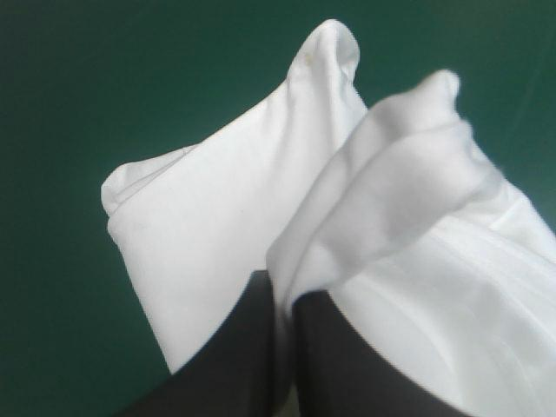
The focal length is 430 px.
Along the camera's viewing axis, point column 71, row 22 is 353 mm out.
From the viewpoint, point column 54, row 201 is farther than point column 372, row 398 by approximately 244 mm.
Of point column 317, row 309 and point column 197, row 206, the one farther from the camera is point column 197, row 206.
